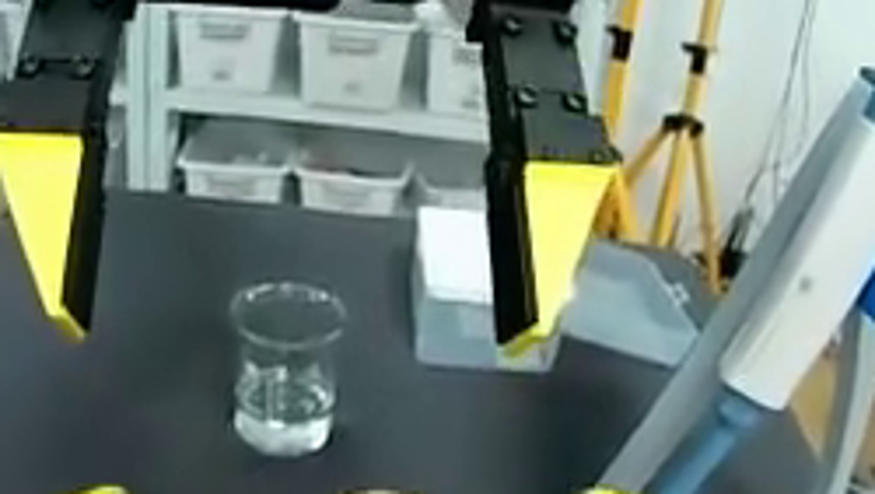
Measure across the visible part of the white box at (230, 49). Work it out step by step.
Physical size ≈ 25.3 cm
Edge pixels: (181, 46), (279, 52)
Size in pixels = √((279 - 181)² + (52 - 46)²) = 98 px
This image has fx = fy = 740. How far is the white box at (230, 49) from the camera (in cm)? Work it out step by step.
Distance from the camera = focal length · physical size / size in pixels = 740 · 25.3 / 98 = 191.0 cm
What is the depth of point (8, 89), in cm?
13.6
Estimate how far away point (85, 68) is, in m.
0.14
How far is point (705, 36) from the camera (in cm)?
178.3
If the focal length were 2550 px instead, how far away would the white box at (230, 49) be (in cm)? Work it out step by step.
Distance from the camera = focal length · physical size / size in pixels = 2550 · 25.3 / 98 = 658.3 cm
